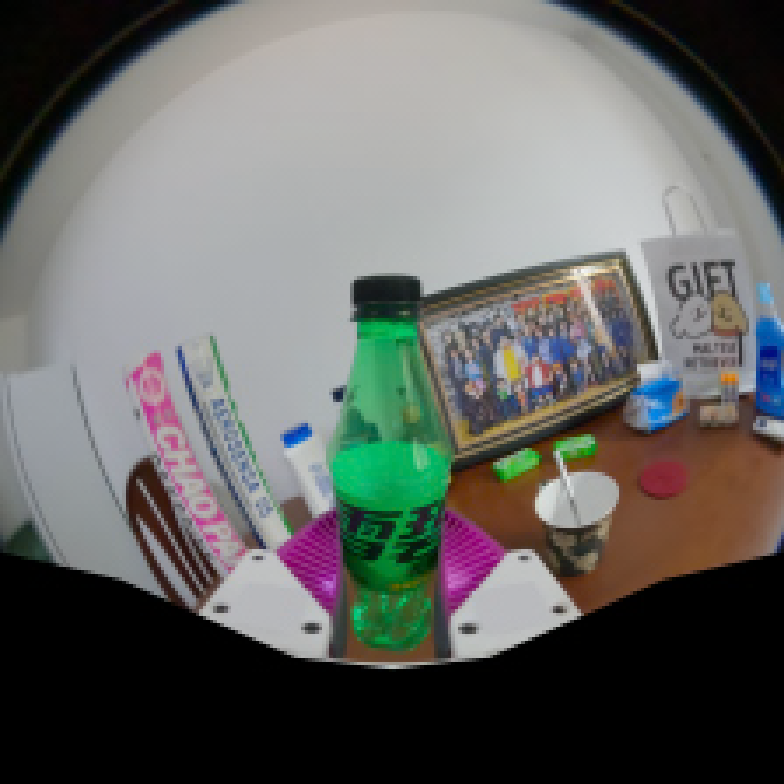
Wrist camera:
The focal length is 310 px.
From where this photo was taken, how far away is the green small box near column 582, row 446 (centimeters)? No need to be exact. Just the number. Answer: 46
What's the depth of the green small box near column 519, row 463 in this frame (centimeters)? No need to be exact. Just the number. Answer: 51
